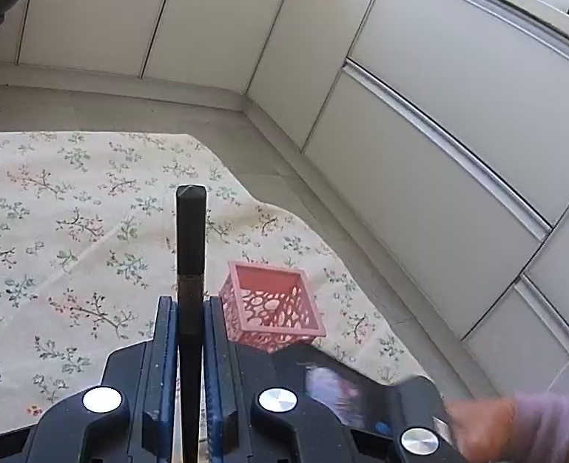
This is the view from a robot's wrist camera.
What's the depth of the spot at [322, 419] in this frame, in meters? ~0.075 m
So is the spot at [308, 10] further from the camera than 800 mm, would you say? yes
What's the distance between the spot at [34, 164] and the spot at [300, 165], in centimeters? ~97.7 cm
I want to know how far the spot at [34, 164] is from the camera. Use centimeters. ~51.3 cm
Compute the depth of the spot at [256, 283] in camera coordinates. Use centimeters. ~41.5 cm
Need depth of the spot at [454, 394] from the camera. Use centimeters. ~95.5 cm
